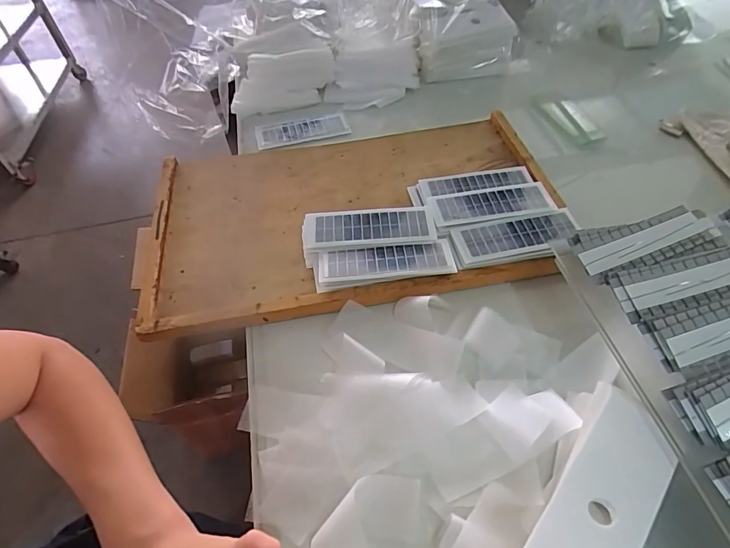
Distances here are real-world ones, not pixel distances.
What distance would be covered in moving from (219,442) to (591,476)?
3.025ft

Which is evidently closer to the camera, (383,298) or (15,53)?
(383,298)

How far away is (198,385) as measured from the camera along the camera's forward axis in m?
1.147

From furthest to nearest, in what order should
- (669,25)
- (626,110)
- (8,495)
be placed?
1. (8,495)
2. (626,110)
3. (669,25)

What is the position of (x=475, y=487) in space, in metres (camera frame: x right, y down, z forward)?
(0.088, 0.169, 0.339)

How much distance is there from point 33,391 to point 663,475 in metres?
0.466

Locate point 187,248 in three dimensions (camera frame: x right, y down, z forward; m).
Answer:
(-0.213, -0.030, 0.512)

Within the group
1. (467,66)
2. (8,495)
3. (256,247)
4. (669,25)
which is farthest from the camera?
(8,495)

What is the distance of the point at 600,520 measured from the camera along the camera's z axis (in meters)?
0.272

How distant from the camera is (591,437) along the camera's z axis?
301 millimetres

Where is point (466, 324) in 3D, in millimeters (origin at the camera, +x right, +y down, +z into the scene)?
(101, 50, 428)

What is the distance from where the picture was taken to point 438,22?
733 millimetres

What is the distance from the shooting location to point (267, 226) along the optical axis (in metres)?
0.539

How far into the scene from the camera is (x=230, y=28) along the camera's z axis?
0.894m

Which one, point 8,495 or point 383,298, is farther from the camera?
point 8,495

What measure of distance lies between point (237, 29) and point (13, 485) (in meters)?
1.271

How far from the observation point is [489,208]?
1.660 ft

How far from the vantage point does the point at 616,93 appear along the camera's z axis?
3.029ft

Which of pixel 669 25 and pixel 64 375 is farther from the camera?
pixel 669 25

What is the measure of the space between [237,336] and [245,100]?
0.649 meters

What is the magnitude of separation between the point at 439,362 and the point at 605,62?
81.3 cm

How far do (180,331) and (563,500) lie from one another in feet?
1.199

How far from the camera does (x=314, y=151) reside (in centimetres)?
62.8
